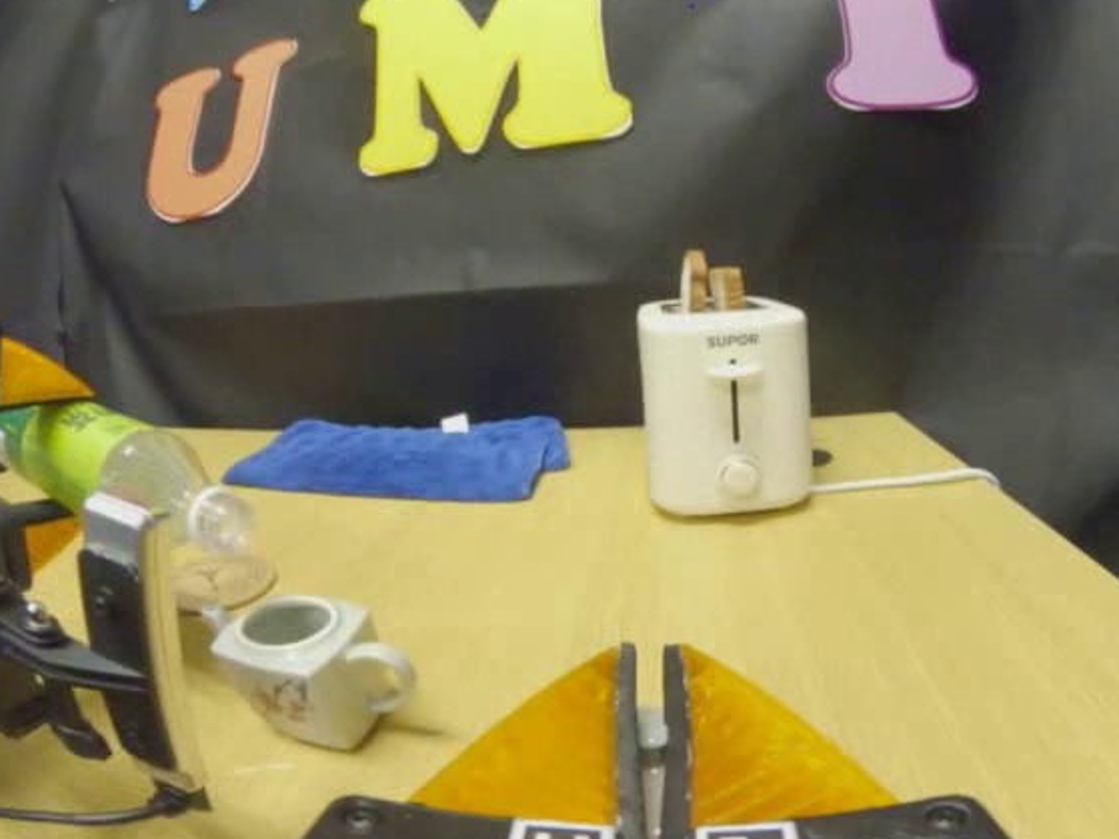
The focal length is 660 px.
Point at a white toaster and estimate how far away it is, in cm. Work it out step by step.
Position in the image: (725, 405)
Endpoints: (644, 410), (808, 400)
Size in the image = √((808 − 644)² + (410 − 400)²) = 164 px
Actual size ≈ 12.1 cm
Depth = focal length × actual size ÷ size in the image = 660 × 12.1 ÷ 164 = 48.7 cm
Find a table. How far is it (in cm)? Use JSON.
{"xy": [971, 633], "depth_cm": 29.2}
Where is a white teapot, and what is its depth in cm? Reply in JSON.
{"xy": [301, 659], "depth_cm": 21.2}
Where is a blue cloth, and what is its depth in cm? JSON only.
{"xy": [401, 457], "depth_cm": 64.3}
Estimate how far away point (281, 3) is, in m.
0.75
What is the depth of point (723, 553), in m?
0.43
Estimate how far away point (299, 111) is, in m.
0.77
